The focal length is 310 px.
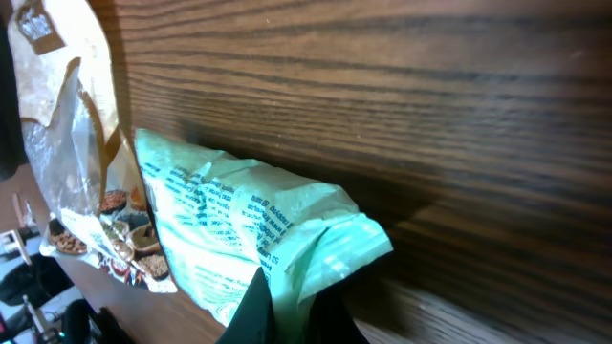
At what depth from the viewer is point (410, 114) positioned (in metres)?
0.076

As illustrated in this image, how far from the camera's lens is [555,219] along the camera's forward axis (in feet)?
0.207

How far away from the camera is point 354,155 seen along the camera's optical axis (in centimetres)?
9.0

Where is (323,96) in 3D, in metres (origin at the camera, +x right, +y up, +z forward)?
(0.006, 0.022, 0.091)

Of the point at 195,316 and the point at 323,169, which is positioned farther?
the point at 195,316

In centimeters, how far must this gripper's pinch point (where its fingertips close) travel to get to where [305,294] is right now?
2.3

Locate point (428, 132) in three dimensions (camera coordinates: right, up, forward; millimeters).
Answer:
(30, 9, 75)

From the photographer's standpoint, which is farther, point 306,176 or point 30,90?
point 30,90

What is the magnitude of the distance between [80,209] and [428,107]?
0.207 metres

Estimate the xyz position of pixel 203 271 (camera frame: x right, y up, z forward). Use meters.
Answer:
(-0.039, -0.039, 0.119)

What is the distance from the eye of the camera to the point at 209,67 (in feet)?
0.398

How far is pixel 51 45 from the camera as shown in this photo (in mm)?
190

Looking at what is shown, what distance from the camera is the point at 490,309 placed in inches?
3.04

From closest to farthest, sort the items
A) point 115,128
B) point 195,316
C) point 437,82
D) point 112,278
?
point 437,82 → point 115,128 → point 195,316 → point 112,278

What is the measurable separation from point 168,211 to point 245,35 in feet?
0.238

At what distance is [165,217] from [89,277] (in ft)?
1.390

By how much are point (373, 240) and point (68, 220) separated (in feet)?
0.706

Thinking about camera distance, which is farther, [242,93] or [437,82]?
[242,93]

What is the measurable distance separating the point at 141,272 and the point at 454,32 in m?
0.221

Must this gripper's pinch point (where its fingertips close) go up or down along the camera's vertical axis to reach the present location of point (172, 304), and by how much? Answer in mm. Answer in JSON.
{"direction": "down", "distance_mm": 68}

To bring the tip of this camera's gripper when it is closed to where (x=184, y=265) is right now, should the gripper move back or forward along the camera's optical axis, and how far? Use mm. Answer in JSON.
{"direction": "forward", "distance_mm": 32}

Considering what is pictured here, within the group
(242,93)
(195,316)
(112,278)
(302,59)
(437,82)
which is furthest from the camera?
(112,278)

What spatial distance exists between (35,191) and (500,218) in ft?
2.303

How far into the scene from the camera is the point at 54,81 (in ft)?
0.689

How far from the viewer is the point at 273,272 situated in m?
0.072

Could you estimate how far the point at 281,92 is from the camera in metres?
0.101

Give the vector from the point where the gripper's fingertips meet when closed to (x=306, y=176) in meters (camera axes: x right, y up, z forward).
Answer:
(0.001, 0.033, 0.010)
